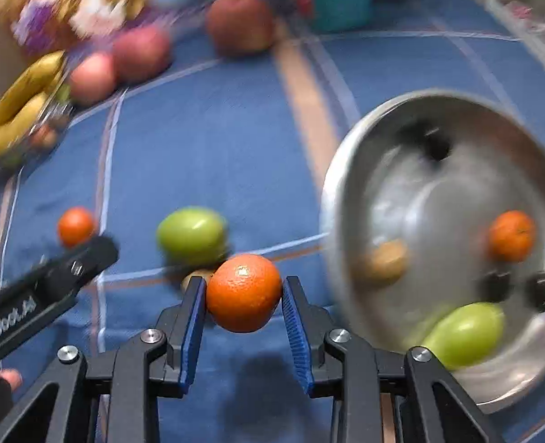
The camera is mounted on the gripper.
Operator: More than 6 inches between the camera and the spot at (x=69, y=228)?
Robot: yep
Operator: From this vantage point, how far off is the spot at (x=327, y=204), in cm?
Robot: 16.2 centimetres
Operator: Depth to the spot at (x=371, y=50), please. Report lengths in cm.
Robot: 24.4 centimetres
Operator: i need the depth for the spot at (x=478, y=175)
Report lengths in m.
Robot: 0.182 metres
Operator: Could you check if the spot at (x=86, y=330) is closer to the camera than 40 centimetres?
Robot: yep
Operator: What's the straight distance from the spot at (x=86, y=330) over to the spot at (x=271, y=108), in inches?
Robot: 10.0 inches
